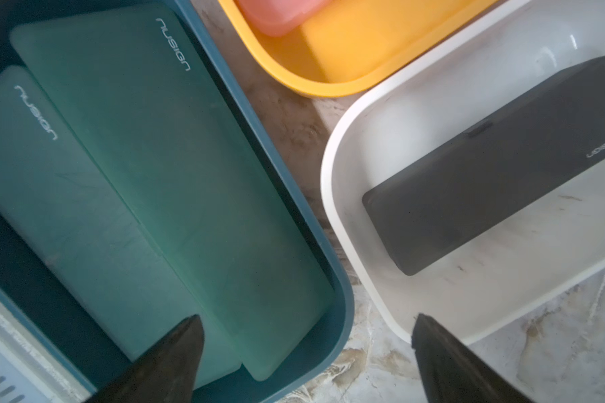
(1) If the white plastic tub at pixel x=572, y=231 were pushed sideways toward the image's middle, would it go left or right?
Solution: left
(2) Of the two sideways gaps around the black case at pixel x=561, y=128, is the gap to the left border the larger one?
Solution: yes
